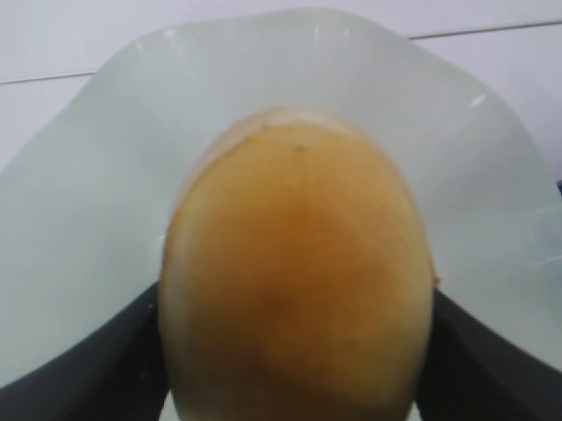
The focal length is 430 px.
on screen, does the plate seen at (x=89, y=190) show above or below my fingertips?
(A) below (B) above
(B)
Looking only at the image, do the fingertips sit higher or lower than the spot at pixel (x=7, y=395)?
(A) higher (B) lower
(A)
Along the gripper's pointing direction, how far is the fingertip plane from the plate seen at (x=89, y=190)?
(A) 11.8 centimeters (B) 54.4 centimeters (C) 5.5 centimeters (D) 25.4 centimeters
(C)
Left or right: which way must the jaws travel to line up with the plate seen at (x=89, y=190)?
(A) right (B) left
(B)
